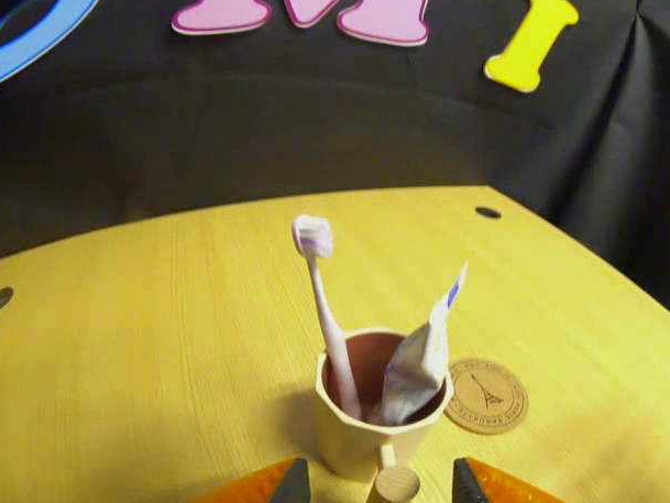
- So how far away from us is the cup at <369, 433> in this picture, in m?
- ~0.156 m
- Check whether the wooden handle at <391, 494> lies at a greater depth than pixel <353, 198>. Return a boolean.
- False
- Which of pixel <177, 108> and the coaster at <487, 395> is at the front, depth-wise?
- The coaster at <487, 395>
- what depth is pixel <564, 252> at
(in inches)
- ~21.4 in
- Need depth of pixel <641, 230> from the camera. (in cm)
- ~71.8 cm
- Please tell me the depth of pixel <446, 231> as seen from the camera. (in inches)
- ~21.7 in
